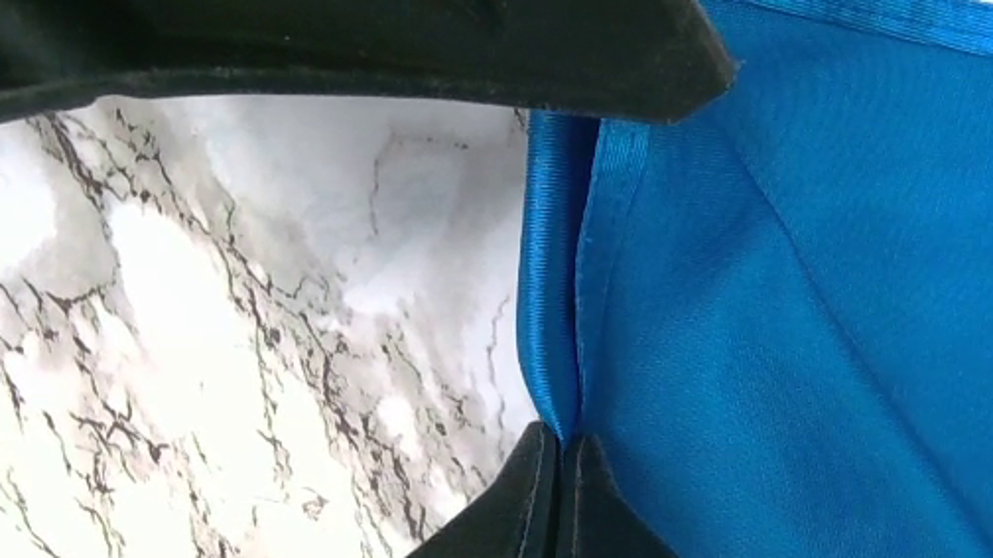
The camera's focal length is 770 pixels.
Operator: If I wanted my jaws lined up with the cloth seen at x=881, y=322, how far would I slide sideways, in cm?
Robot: About 6.4 centimetres to the right, I think.
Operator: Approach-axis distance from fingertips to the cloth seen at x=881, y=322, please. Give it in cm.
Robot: About 2.7 centimetres, forward only.
